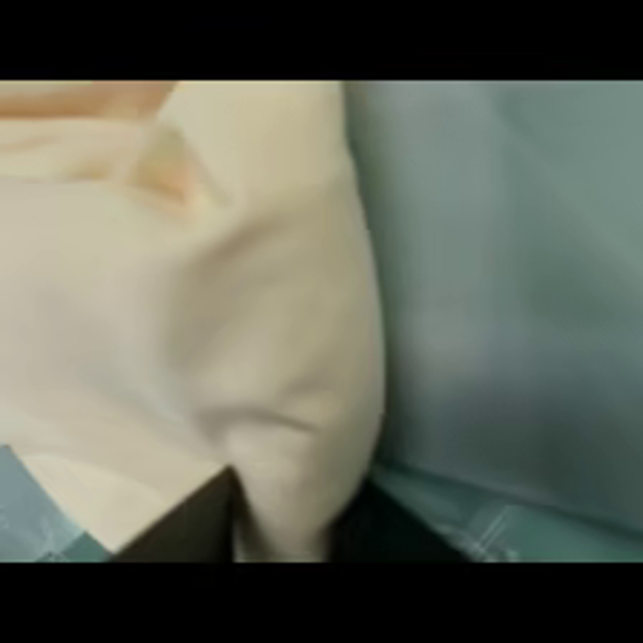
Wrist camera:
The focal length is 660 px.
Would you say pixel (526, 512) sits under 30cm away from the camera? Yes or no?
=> Yes
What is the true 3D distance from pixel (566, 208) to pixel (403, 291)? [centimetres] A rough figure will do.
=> 4
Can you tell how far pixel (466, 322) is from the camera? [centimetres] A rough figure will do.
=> 12
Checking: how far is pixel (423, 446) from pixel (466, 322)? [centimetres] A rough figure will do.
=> 3
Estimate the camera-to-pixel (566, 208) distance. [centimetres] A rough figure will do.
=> 10
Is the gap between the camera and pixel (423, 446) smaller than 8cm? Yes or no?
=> No
